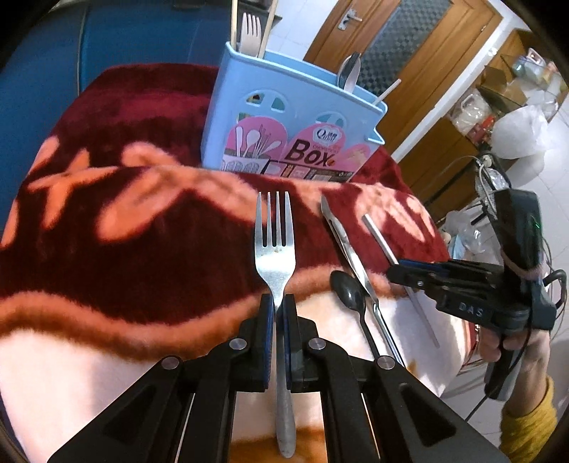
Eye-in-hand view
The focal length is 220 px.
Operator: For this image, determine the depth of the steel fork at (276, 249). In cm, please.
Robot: That's 13.2 cm.
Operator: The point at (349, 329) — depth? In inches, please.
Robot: Estimated at 6.0 in.
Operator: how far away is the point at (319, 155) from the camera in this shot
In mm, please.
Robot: Approximately 201 mm.
